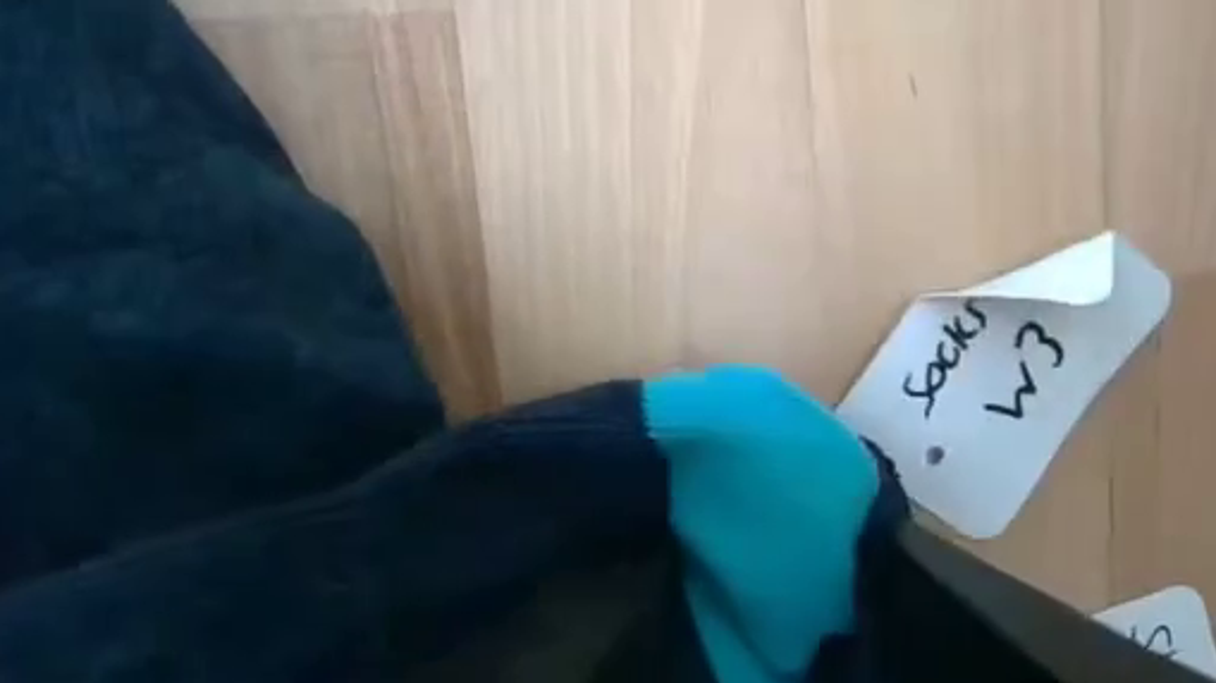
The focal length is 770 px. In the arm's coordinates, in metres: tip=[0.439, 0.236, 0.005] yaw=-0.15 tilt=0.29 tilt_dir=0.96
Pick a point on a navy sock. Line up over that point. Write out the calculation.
Navy sock: at (763, 562)
Where the gripper would land: (777, 559)
Error right in the picture ≈ -0.005 m
Error up in the picture ≈ 0.003 m
Picture right, in the arm's axes = (cos(yaw), sin(yaw)) = (cos(-0.15), sin(-0.15)) = (0.989, -0.149)
Picture up, in the arm's axes = (-sin(yaw), cos(yaw)) = (0.149, 0.989)
Move = error right · picture right + error up · picture up = -0.005 · (0.989, -0.149) + 0.003 · (0.149, 0.989) = (-0.004, 0.004) m
Goal = tip + move = (0.439, 0.236) + (-0.004, 0.004) = (0.435, 0.240) m
Length of the move = √((-0.004)² + 0.004²) = 0.006 m
Lined up before moving (within 0.02 m)? 0.006 < 0.02, so yes
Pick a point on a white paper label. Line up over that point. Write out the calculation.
White paper label: at (1018, 380)
Where the gripper would land: (777, 559)
Error right in the picture ≈ 0.037 m
Error up in the picture ≈ 0.026 m
Picture right, in the arm's axes = (cos(yaw), sin(yaw)) = (cos(-0.15), sin(-0.15)) = (0.989, -0.149)
Picture up, in the arm's axes = (-sin(yaw), cos(yaw)) = (0.149, 0.989)
Move = error right · picture right + error up · picture up = 0.037 · (0.989, -0.149) + 0.026 · (0.149, 0.989) = (0.040, 0.020) m
Goal = tip + move = (0.439, 0.236) + (0.040, 0.020) = (0.479, 0.256) m
Length of the move = √(0.040² + 0.020²) = 0.045 m
Lined up before moving (within 0.02 m)? 0.045 ≥ 0.02, so no
